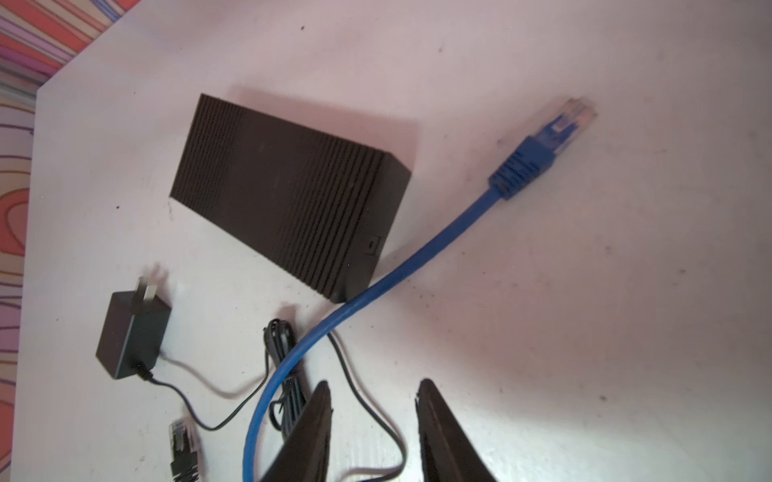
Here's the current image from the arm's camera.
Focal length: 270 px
Query: How far left/right must the TCP travel to sit in line with the small adapter near (138,312)? I need it in inches.
Result: left: 6.3
Query: what's the forward distance to the small adapter near (138,312) from the fingertips along the gripper's pointing direction
I need it in inches. Leave out the unit.
Result: 3.5
